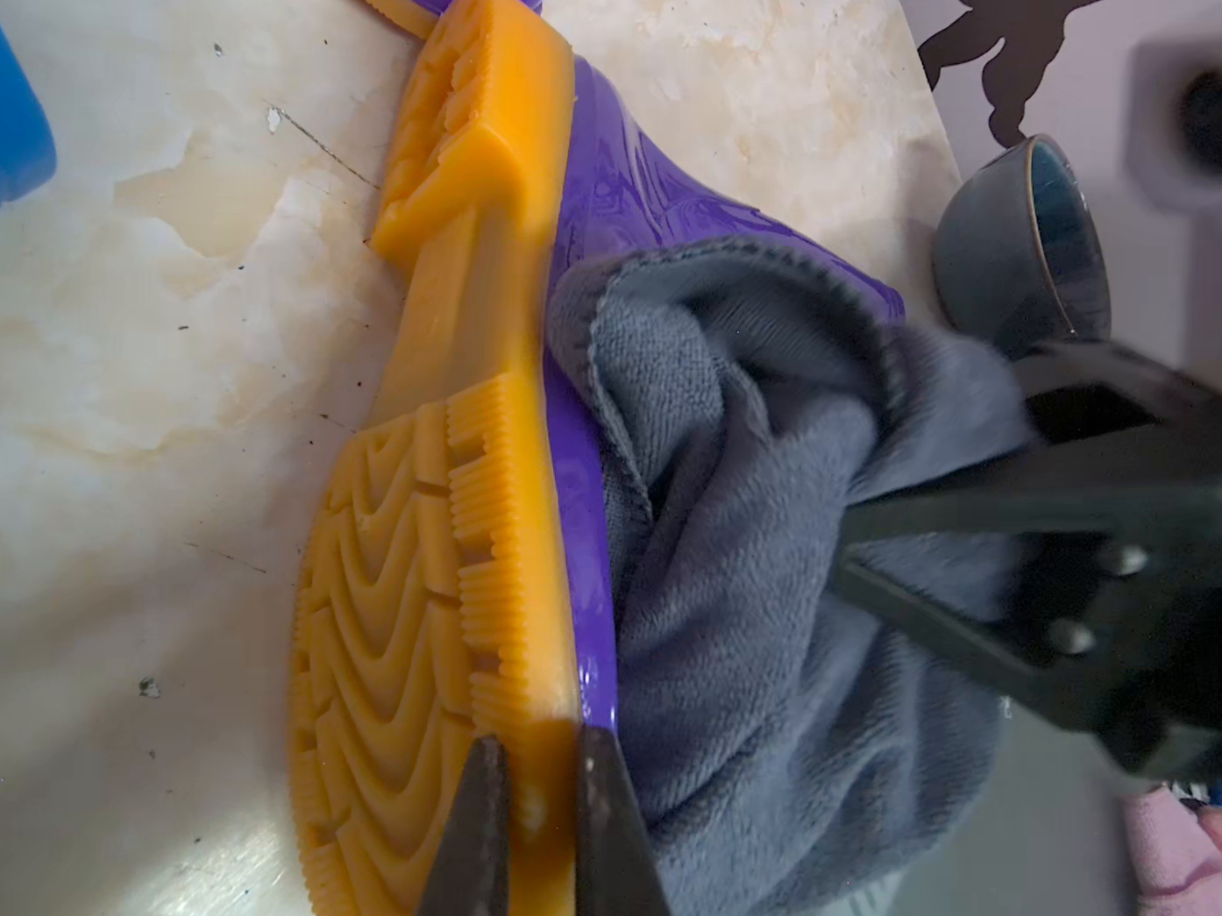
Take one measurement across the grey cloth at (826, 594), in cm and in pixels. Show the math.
Real size ≈ 13.8 cm
Edge pixels: (762, 244), (878, 876)
Size in pixels = √((878 − 762)² + (876 − 244)²) = 643 px
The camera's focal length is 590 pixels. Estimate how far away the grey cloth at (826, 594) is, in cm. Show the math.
Distance from the camera = focal length × real size ÷ size in pixels = 590 × 13.8 ÷ 643 = 12.7 cm
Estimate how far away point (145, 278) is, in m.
0.144
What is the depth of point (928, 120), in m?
0.463
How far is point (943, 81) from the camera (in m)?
0.522
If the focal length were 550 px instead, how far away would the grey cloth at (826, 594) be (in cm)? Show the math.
Distance from the camera = focal length × real size ÷ size in pixels = 550 × 13.8 ÷ 643 = 11.8 cm
